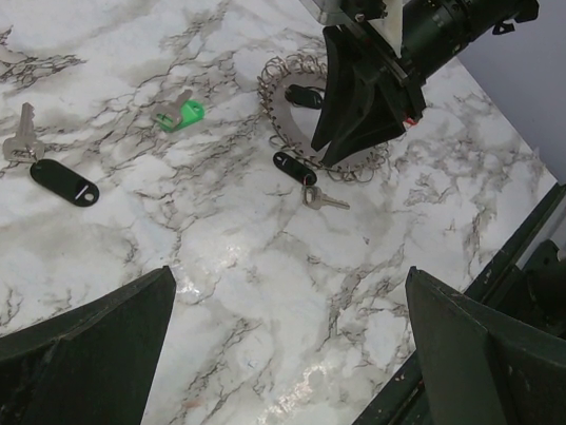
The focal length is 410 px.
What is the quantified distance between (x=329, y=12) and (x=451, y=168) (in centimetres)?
33.7

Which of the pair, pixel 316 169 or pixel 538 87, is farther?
pixel 538 87

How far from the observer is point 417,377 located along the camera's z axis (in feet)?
1.166

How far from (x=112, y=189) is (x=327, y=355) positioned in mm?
215

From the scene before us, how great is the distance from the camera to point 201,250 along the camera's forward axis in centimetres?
33.2

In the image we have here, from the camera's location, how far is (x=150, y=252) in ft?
1.030

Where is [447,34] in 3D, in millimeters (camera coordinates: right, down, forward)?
(123, -133, 306)

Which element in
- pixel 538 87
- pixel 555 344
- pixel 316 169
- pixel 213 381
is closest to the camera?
pixel 555 344

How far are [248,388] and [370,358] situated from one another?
114 mm

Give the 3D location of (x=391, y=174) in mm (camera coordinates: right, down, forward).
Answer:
(125, -43, 469)

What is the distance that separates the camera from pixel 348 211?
0.416 metres

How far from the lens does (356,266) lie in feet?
1.273

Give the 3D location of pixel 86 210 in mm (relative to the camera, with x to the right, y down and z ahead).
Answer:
(-143, -1, 309)

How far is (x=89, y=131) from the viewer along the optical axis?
13.35 inches

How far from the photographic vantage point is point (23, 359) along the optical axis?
0.241ft

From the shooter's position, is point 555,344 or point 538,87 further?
point 538,87

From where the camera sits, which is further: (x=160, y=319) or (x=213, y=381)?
(x=213, y=381)

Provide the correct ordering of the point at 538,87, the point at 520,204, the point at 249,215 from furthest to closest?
the point at 538,87 → the point at 520,204 → the point at 249,215

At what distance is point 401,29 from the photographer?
28.2 cm

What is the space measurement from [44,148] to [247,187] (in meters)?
0.159

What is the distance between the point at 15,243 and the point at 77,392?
9.15 inches

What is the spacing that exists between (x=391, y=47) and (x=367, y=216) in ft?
0.586

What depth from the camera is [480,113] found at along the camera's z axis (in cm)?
62.5
